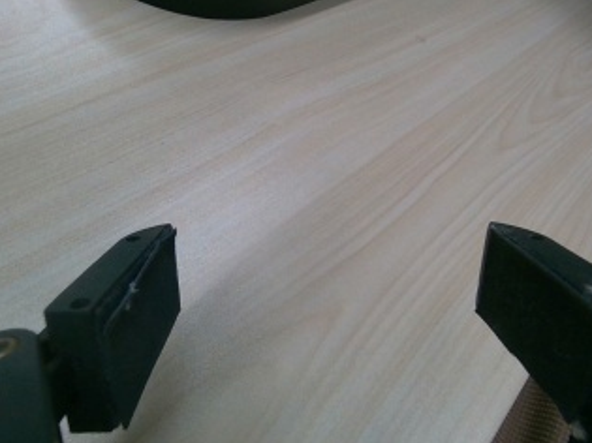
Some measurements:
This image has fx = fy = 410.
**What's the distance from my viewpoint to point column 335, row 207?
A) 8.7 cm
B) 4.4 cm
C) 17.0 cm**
C

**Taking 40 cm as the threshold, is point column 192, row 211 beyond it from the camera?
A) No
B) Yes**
A

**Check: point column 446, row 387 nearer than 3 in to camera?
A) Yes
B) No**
B

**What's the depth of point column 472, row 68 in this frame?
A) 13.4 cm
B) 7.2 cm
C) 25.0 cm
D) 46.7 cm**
C

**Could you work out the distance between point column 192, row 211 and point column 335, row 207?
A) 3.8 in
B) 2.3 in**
B

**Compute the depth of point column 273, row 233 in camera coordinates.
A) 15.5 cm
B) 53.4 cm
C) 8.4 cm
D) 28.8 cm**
A

